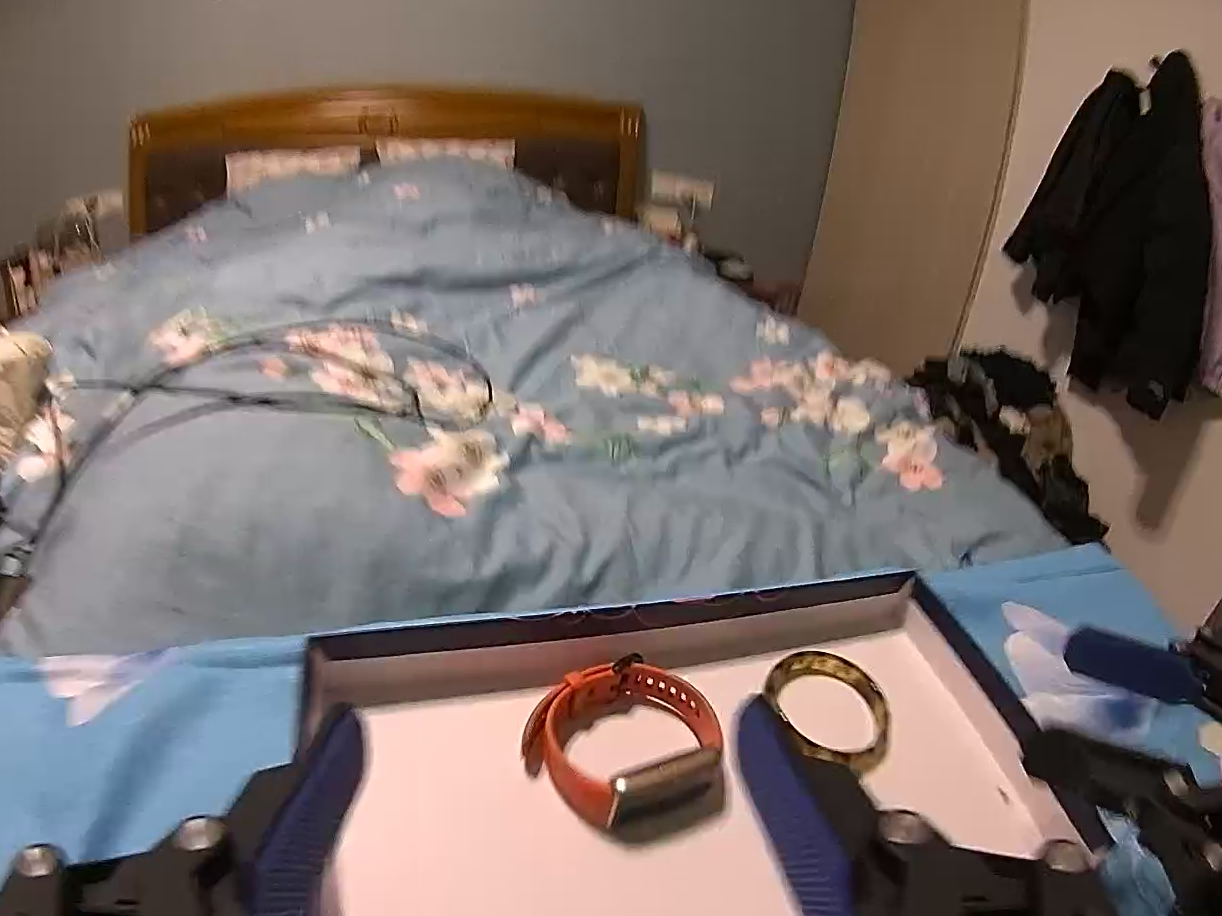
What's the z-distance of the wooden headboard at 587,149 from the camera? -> The image puts the wooden headboard at 587,149 at a depth of 180.8 centimetres.
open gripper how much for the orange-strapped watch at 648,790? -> A gripper closing on the orange-strapped watch at 648,790 needs an opening of about 7.1 centimetres.
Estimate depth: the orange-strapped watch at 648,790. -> The distance between the lens and the orange-strapped watch at 648,790 is 18.4 centimetres.
